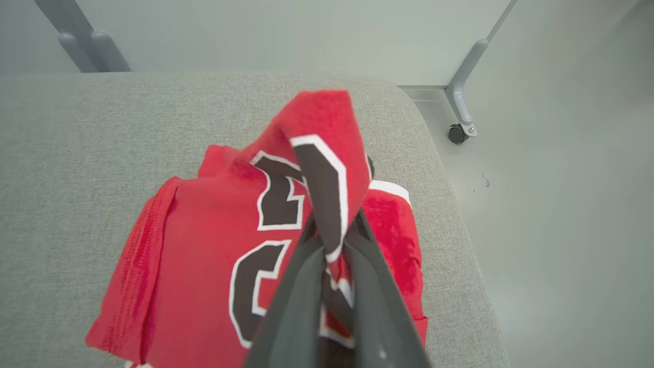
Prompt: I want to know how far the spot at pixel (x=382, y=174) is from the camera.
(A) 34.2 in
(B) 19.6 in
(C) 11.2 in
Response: C

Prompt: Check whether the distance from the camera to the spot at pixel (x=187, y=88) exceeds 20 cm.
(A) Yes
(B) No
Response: A

